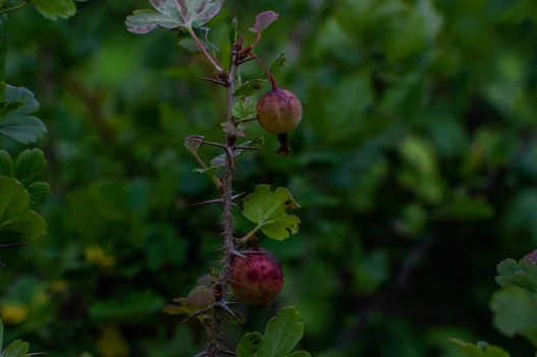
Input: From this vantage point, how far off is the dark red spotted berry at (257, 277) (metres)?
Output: 0.30 metres.
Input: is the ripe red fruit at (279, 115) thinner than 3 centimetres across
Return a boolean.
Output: True
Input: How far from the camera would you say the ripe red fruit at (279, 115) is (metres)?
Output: 0.29 metres.
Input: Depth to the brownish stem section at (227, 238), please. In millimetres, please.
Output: 290 millimetres.
